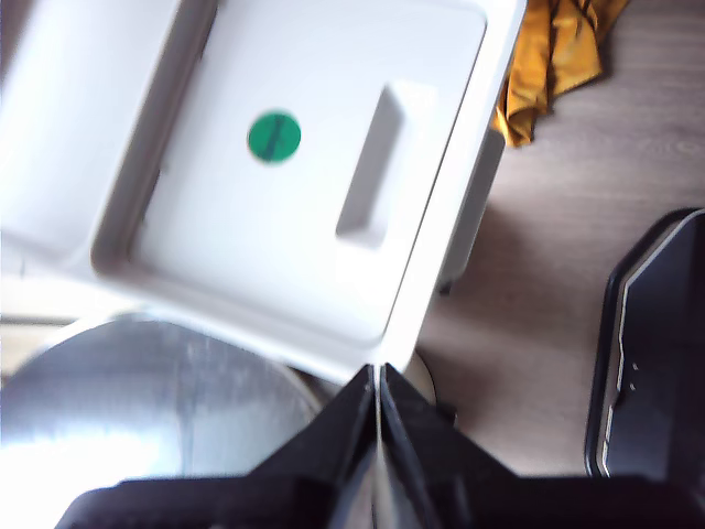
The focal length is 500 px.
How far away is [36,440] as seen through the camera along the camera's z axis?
13.20 inches

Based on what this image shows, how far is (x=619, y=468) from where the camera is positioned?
0.720m

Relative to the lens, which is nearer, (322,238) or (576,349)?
(322,238)

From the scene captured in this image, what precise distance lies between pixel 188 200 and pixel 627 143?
814 millimetres

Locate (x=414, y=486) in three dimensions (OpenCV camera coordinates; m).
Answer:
(0.008, 0.035, 0.081)

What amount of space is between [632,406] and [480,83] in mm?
646

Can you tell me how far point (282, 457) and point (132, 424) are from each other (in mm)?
279

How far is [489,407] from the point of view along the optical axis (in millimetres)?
877

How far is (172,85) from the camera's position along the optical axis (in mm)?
323

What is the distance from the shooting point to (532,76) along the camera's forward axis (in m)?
0.869

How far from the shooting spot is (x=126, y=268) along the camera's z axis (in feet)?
1.046

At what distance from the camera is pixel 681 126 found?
2.799 ft

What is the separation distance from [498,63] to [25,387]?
14.25 inches

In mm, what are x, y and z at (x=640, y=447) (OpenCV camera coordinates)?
(383, 241, 696)

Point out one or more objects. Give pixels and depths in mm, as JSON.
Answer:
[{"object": "yellow cloth", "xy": [550, 55], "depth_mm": 872}, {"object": "wooden floor", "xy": [574, 220], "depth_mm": 880}, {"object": "table", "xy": [529, 298], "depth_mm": 882}, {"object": "lid", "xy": [297, 166], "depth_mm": 301}]

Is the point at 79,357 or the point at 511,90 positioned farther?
the point at 511,90

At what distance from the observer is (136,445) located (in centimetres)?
31.9

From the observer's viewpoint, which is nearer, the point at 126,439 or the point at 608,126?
the point at 126,439
